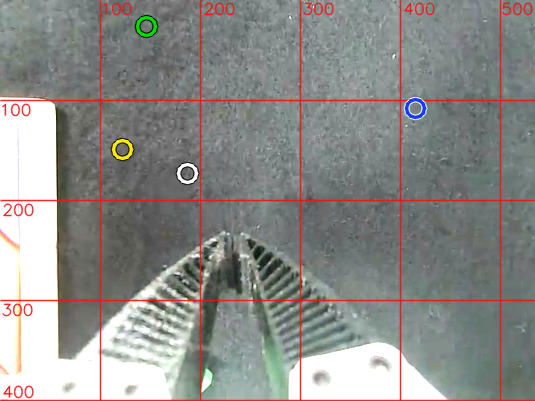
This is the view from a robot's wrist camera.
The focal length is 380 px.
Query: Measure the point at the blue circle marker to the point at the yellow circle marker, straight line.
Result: 13 cm
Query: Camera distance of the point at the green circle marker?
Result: 16 cm
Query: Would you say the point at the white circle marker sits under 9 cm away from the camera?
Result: no
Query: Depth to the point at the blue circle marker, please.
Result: 17 cm
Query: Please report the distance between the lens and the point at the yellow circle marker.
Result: 16 cm
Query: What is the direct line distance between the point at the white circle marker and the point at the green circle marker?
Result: 7 cm
